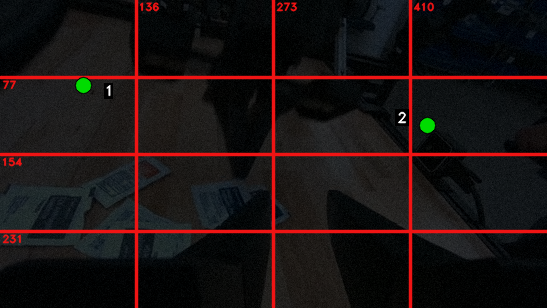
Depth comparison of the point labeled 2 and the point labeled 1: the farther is the point labeled 2.
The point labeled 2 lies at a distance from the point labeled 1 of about 112.2 inches.
